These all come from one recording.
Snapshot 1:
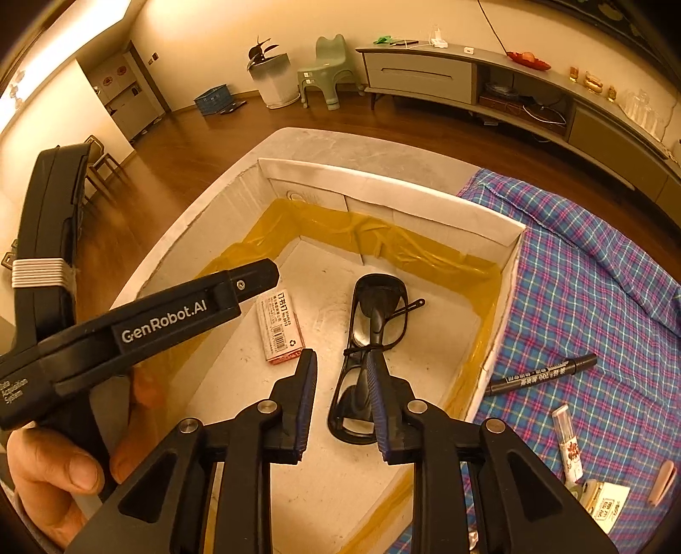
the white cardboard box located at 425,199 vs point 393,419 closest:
point 393,419
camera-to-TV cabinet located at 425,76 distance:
0.932 metres
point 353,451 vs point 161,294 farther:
point 353,451
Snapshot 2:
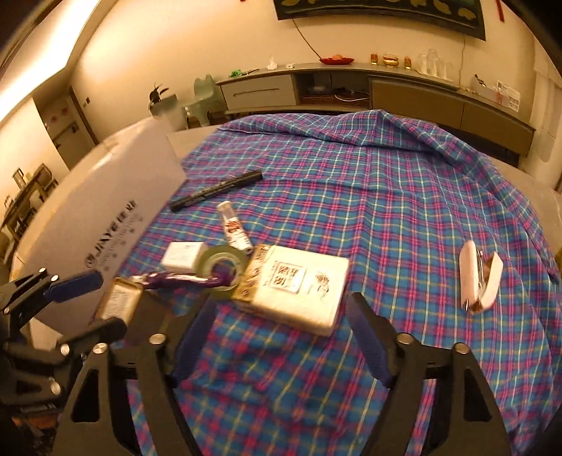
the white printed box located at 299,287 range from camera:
0.141 metres
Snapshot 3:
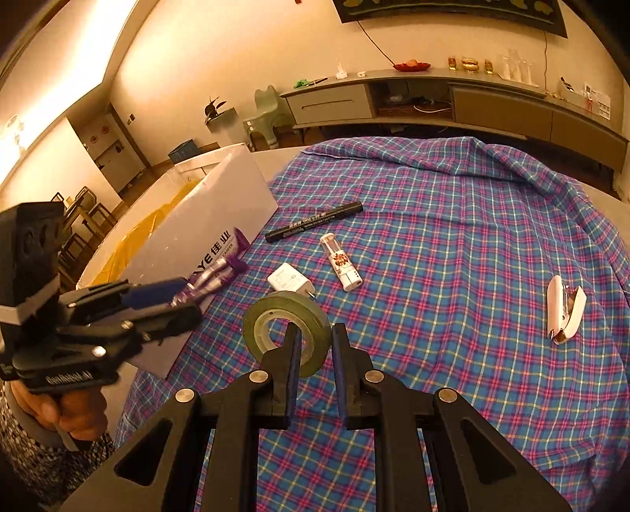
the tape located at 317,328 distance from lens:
0.113 metres
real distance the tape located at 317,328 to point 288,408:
0.048 metres
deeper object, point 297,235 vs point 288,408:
point 297,235
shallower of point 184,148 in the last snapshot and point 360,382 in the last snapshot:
point 360,382 in the last snapshot
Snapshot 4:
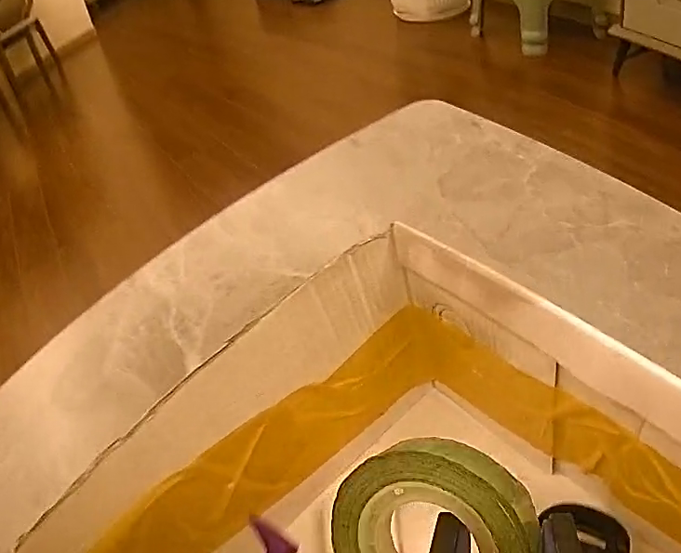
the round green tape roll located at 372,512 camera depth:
0.117 metres
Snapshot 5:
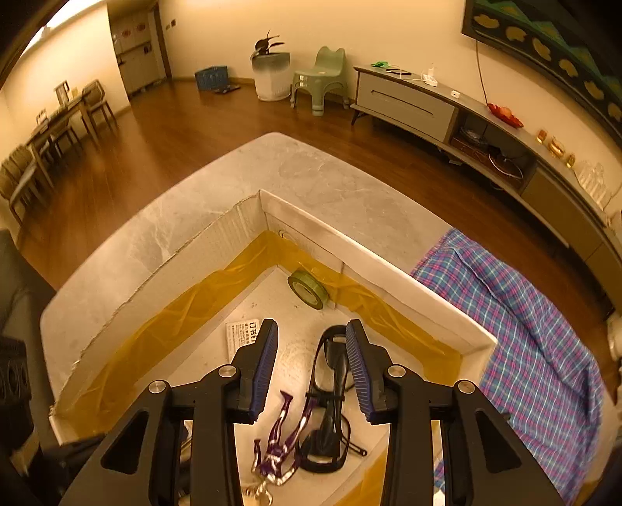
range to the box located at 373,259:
0.154 metres
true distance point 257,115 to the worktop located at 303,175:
1.591 metres
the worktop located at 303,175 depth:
0.396 metres
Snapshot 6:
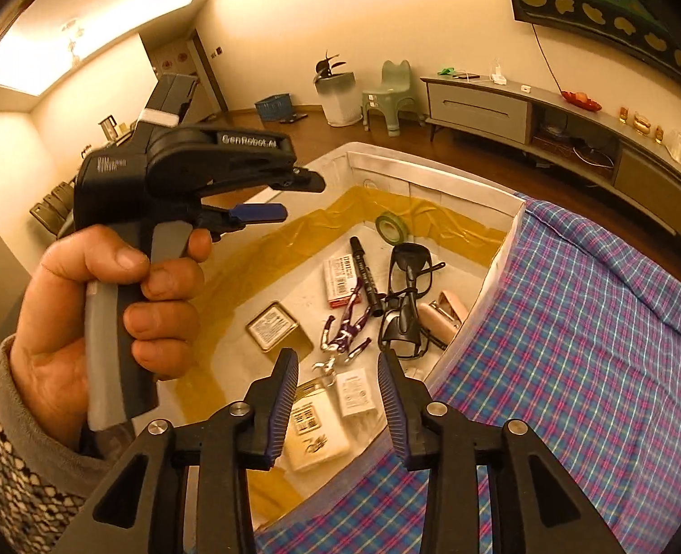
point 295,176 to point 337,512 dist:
0.270 metres
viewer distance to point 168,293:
0.119 metres
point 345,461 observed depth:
0.203 metres
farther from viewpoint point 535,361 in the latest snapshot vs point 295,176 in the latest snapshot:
point 535,361 in the latest snapshot
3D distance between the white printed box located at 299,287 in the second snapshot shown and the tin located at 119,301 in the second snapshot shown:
0.143 metres
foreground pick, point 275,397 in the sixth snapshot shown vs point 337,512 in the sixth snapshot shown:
point 275,397 in the sixth snapshot shown
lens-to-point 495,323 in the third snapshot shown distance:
0.163 metres
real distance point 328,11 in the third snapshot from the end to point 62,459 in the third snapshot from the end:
2.469 metres
